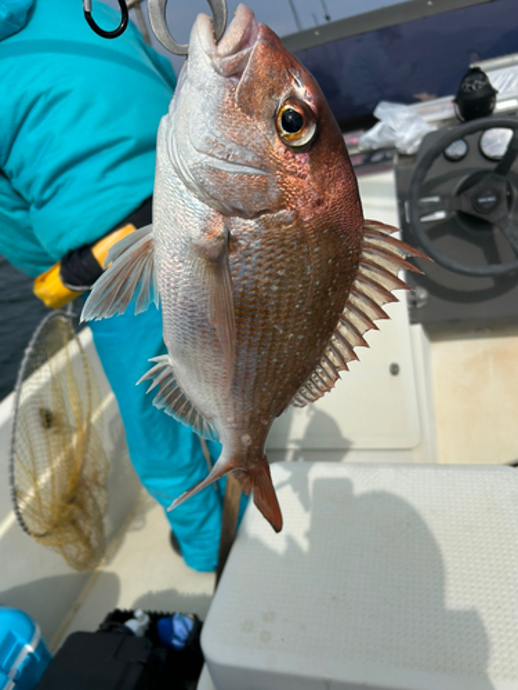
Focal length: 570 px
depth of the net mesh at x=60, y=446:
1.5 meters
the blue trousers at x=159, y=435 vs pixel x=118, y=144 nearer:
pixel x=118, y=144
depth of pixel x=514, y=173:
1.8 meters
